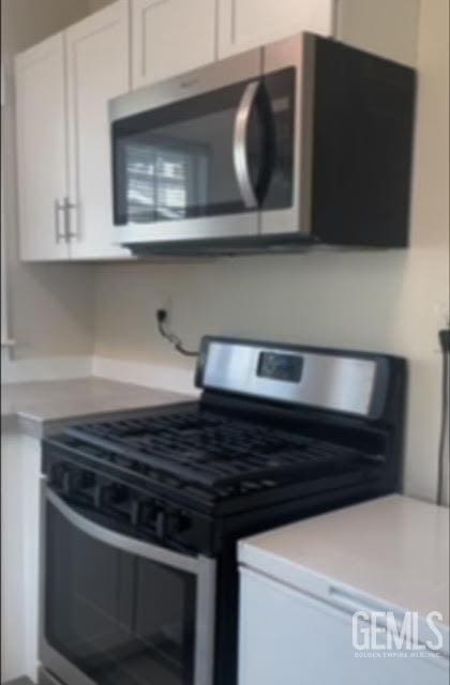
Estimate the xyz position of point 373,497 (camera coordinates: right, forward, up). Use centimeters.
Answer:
(35, 155, -36)

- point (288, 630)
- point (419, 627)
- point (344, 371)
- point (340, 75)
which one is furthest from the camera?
point (344, 371)

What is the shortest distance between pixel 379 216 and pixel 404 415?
48cm

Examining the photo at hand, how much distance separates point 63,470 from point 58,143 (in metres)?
1.19

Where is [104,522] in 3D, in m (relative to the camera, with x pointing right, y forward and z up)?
(-0.28, 1.54, -0.42)

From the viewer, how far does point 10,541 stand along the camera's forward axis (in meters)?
2.07

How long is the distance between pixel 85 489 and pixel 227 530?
51 cm

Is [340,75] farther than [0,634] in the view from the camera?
No

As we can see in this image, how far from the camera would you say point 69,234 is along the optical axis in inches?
89.0

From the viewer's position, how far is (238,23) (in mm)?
1584

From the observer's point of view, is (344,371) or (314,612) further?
(344,371)

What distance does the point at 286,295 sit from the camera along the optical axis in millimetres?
1935

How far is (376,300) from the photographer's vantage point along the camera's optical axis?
1.68m

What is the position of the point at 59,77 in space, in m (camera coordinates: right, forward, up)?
(-0.56, 2.25, 0.90)

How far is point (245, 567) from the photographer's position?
1.22 m

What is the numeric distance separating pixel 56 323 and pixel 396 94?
1.66 meters

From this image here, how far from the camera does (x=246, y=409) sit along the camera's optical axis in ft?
6.28

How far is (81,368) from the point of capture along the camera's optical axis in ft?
9.15

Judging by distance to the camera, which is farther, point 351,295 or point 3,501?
point 3,501

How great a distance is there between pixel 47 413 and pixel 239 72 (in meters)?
1.12

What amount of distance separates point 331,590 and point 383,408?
59 centimetres

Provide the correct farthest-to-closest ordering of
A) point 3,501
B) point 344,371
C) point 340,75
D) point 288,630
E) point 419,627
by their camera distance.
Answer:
point 3,501
point 344,371
point 340,75
point 288,630
point 419,627

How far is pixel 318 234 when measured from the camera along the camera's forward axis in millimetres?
1411
